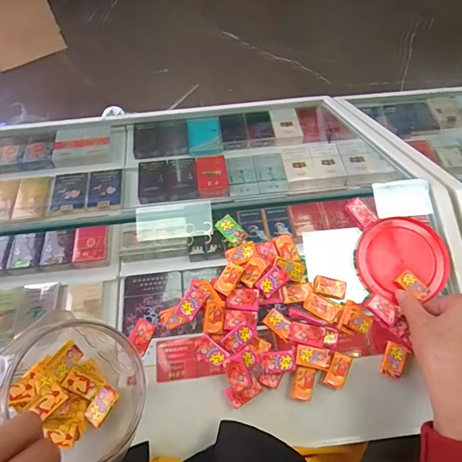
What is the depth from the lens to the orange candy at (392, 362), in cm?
40.7
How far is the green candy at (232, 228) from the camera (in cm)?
44.0
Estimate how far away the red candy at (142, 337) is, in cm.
40.9
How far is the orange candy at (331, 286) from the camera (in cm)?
42.5
